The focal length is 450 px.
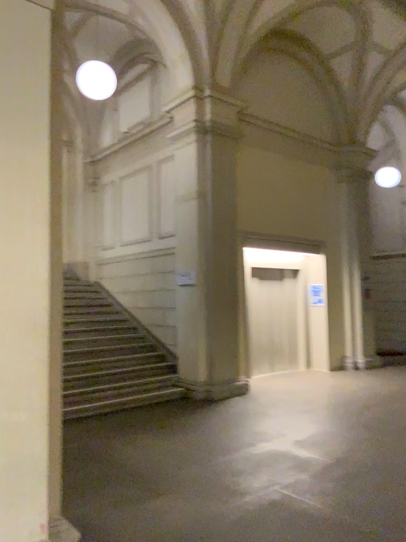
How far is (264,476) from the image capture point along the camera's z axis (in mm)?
3758

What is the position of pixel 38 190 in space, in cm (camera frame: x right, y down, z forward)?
(-88, -42, 238)

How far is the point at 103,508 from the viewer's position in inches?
126

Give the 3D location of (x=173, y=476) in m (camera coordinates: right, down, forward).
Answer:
(-0.25, 1.73, 3.76)

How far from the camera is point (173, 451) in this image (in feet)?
14.3

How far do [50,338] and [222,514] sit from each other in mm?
1772

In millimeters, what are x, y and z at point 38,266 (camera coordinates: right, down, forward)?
(-871, -14, 2357)

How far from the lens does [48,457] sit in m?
2.35

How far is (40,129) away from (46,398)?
143cm

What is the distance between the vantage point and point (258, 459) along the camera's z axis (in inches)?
163

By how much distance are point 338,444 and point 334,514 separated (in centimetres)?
148

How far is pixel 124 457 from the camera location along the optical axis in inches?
165

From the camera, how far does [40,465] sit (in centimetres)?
232

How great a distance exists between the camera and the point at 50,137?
2445mm

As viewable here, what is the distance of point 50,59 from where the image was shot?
8.17ft
